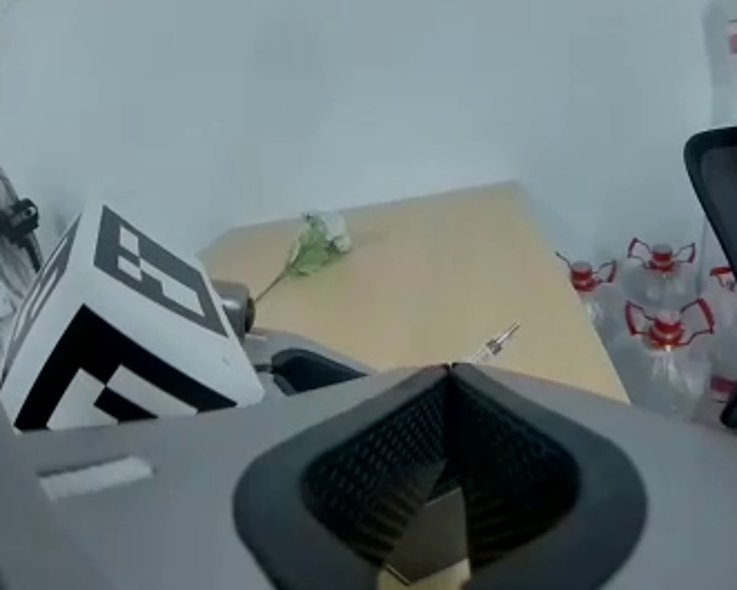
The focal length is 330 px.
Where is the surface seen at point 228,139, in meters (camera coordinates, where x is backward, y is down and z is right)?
(-1.040, -0.489, -0.488)

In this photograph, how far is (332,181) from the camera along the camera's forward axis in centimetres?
102.8

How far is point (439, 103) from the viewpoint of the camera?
2.666 feet

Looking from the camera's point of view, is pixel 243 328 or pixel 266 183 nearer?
pixel 243 328

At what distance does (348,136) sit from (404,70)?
0.259 m

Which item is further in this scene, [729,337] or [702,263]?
[702,263]

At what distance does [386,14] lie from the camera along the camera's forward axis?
711mm

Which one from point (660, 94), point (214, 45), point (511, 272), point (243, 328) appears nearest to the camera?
point (243, 328)

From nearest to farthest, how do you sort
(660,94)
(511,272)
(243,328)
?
(243,328) < (511,272) < (660,94)

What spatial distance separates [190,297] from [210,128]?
1163 millimetres

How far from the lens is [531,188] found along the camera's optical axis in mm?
878

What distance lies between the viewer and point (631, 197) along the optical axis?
80.5 centimetres

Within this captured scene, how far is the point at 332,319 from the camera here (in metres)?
0.566

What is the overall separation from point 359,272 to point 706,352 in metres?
0.751

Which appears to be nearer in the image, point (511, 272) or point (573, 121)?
point (511, 272)

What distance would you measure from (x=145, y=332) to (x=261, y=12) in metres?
1.113

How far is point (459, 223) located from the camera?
2.419ft

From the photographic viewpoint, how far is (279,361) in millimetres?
187

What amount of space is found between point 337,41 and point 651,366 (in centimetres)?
115.7

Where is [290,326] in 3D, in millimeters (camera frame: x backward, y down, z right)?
(-584, 53, -129)

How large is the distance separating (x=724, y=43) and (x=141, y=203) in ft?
7.022

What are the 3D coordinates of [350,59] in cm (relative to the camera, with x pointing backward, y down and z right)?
(-80.5, -64.9, -7.9)

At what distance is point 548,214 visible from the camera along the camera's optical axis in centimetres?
90.9
